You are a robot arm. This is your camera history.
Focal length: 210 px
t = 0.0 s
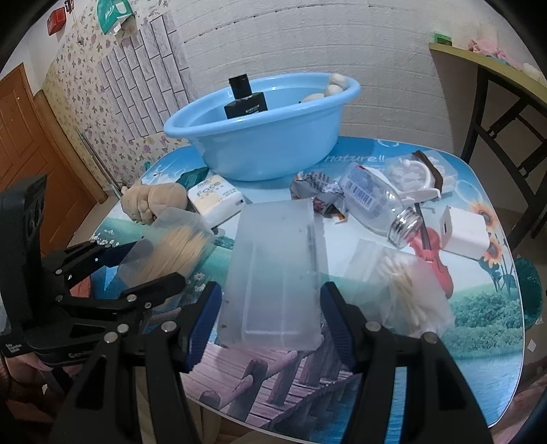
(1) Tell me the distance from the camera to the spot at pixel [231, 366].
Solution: 11.9 cm
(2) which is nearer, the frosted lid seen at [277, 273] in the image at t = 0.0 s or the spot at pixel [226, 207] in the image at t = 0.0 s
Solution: the frosted lid seen at [277, 273] in the image at t = 0.0 s
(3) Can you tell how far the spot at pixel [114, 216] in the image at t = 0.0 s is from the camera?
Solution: 29.1 cm
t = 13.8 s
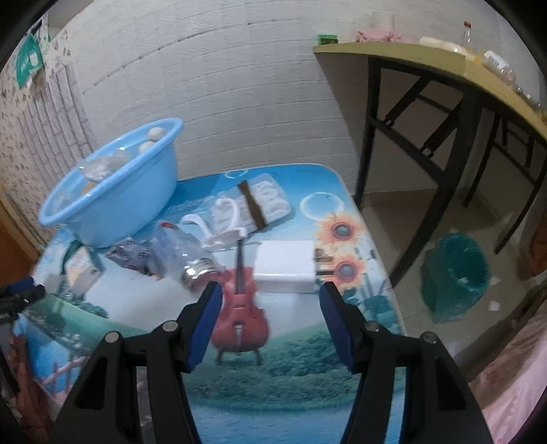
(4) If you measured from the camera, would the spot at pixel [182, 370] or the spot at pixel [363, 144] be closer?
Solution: the spot at pixel [182, 370]
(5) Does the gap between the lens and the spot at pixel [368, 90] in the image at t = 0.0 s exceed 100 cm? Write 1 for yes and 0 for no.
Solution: 0
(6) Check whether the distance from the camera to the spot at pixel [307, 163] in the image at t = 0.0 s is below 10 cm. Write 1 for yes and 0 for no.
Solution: 0
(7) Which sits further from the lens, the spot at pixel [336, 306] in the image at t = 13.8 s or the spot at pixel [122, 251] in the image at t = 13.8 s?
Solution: the spot at pixel [122, 251] in the image at t = 13.8 s
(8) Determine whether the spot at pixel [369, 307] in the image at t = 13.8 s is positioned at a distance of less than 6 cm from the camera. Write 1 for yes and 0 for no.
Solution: 0
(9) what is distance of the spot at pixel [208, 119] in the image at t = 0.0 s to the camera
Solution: 29.6 cm
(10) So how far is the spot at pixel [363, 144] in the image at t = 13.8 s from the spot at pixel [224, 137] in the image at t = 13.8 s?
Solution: 49.9 cm
